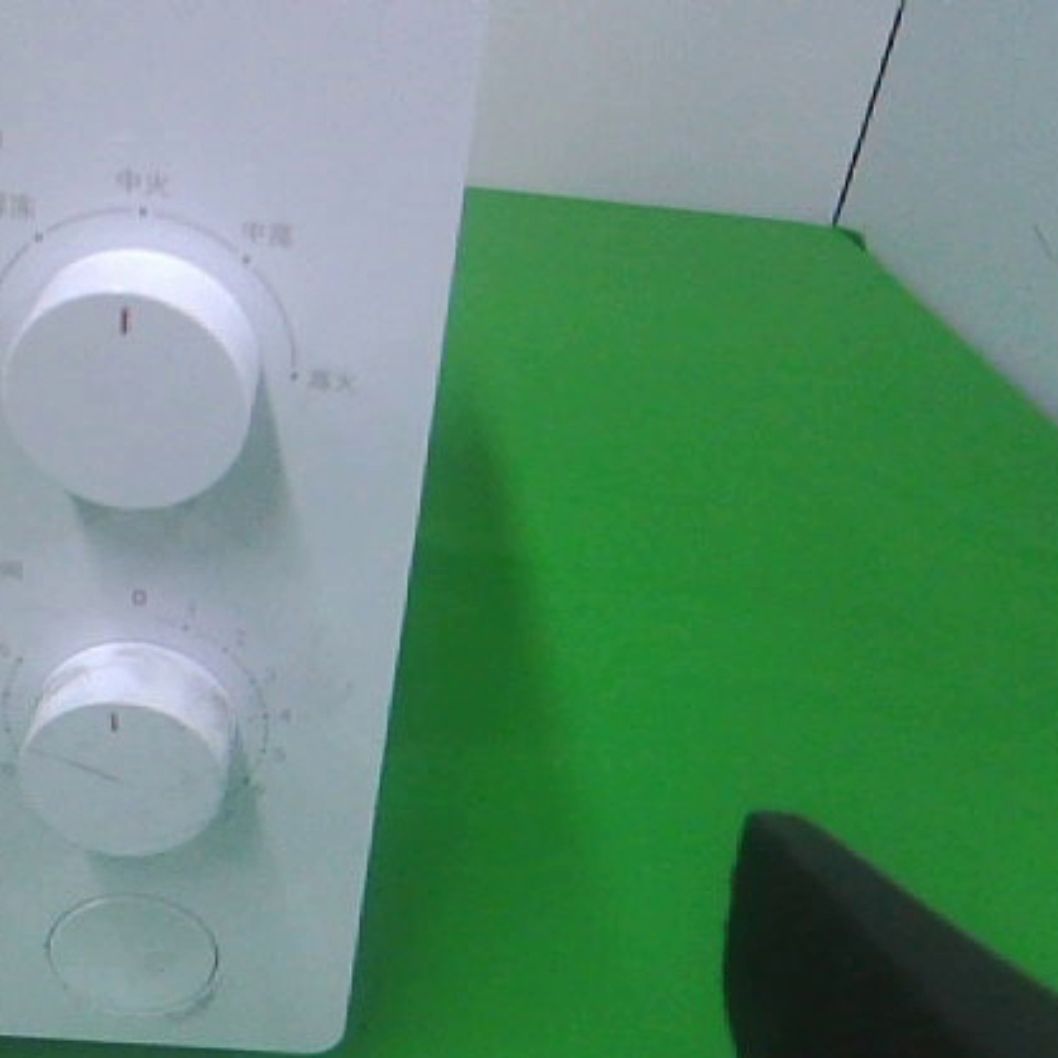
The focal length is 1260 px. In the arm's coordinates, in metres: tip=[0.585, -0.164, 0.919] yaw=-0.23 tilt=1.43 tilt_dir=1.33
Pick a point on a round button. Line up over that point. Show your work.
Round button: pixel (132, 958)
Going straight down, the gripper lands: below the picture
Gap right in the picture ~ -0.033 m
Gap up in the picture ~ 0.106 m
Picture right, in the arm's axes = (cos(yaw), sin(yaw)) = (cos(-0.23), sin(-0.23)) = (0.974, -0.228)
Picture up, in the arm's axes = (-sin(yaw), cos(yaw)) = (0.228, 0.974)
Move = gap right * picture right + gap up * picture up = -0.033 * (0.974, -0.228) + 0.106 * (0.228, 0.974) = (-0.008, 0.111) m
New position = tip + move = (0.585, -0.164) + (-0.008, 0.111) = (0.577, -0.053) m
Distance to move = sqrt((-0.008)**2 + 0.111**2) = 0.111 m
Lined up before the move (within 0.02 m)? 0.111 >= 0.02, so no
